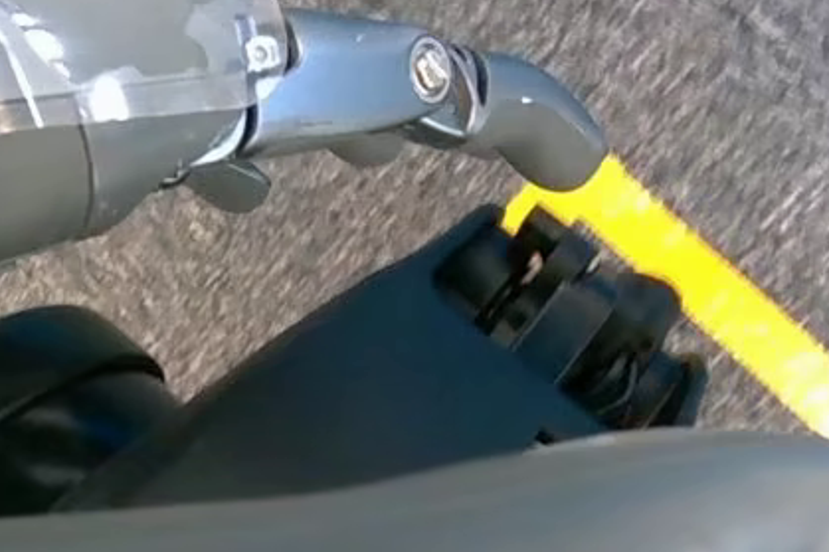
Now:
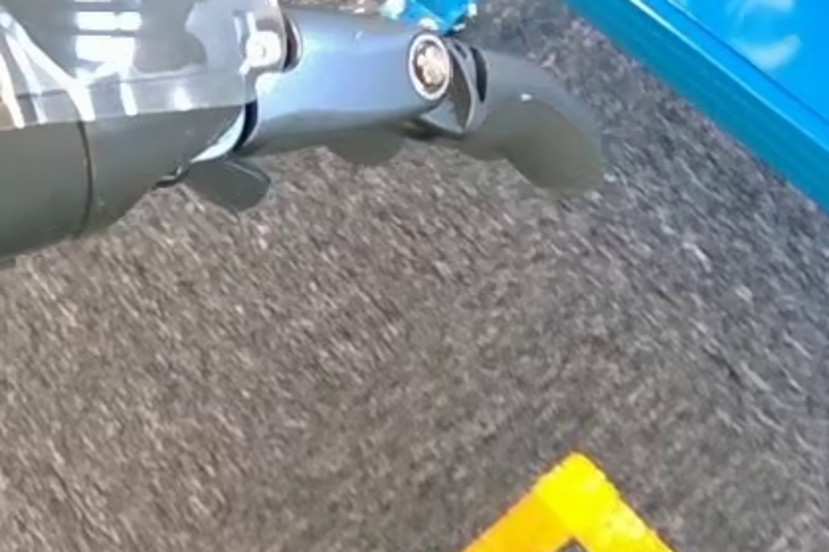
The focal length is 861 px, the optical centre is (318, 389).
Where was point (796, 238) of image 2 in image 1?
out of view
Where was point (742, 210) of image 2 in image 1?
out of view
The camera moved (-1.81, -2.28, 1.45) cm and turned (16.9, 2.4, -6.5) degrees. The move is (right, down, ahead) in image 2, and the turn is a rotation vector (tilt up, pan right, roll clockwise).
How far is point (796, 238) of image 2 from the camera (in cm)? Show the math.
Match in image 1: out of view, so can't triangulate
Estimated depth ~ 58.0 cm
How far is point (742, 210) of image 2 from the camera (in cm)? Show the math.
Match in image 1: out of view, so can't triangulate
Estimated depth ~ 58.7 cm
